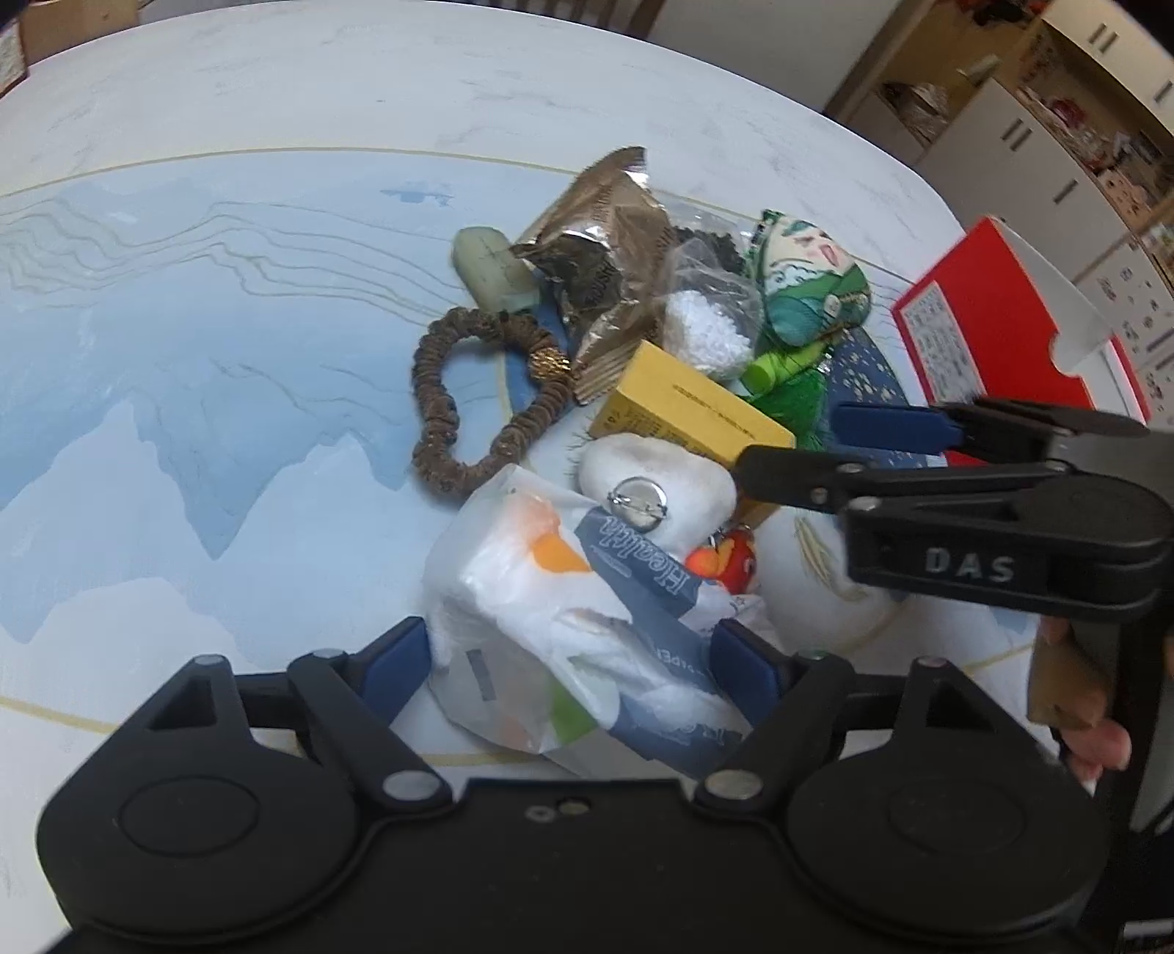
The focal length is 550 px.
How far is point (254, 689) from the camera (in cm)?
8.5
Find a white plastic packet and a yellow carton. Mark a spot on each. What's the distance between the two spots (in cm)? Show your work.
White plastic packet: pixel (564, 627), depth ≈ 12.2 cm
Yellow carton: pixel (666, 398), depth ≈ 18.5 cm
Difference in the image plane ≈ 7.2 cm
Depth difference = 18.5 - 12.2 = 6.3 cm
Distance = √(difference in the image plane² + depth difference²) = √(7.2² + 6.3²) = 9.6 cm
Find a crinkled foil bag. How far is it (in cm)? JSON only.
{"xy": [605, 236], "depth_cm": 18.4}
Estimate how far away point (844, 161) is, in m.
0.42
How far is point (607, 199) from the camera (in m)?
0.19
